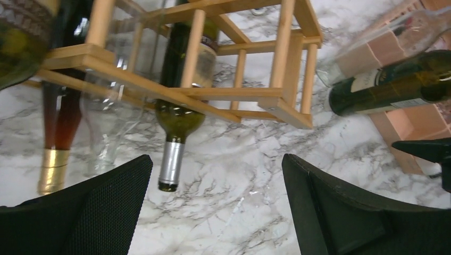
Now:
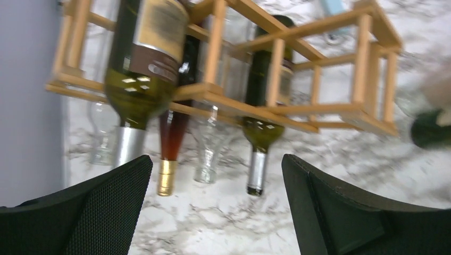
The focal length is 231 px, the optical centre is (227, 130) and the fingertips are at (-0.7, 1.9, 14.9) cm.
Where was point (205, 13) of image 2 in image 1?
out of view
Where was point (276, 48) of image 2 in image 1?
[196, 20]
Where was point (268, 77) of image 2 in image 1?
[186, 55]
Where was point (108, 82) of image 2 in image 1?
out of view
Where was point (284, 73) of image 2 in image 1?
[205, 52]
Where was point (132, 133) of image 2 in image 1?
out of view
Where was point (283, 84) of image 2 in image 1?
[203, 65]
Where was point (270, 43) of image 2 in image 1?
[191, 15]
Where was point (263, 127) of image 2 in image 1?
[180, 114]
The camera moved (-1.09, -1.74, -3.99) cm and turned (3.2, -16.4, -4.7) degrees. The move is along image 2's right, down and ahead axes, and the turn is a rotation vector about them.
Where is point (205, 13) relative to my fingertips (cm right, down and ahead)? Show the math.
Same point in image 1: out of view, so can't triangulate
Depth ≈ 27.6 cm
Right of the camera = (x − centre x) × depth ÷ focal length = (205 − 227) × 27.6 ÷ 231 = -2.6 cm
Down from the camera = (y − centre y) × depth ÷ focal length = (13 − 130) × 27.6 ÷ 231 = -14.0 cm
From the fingertips = (right, down, depth) − fingertips = (-2.6, -14.0, 27.6) − (-0.7, 1.9, 14.9) = (-1.9, -15.9, 12.7) cm
Between the fingers? no
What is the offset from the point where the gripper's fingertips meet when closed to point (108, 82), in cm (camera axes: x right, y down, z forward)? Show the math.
Same point in image 1: out of view, so can't triangulate
Depth ≈ 22.9 cm
Right of the camera ≈ -12.0 cm
Down from the camera ≈ -4.8 cm
From the fingertips = (right, down, depth) − fingertips = (-12.0, -4.8, 22.9) − (-0.7, 1.9, 14.9) = (-11.3, -6.7, 8.0) cm
Between the fingers? no
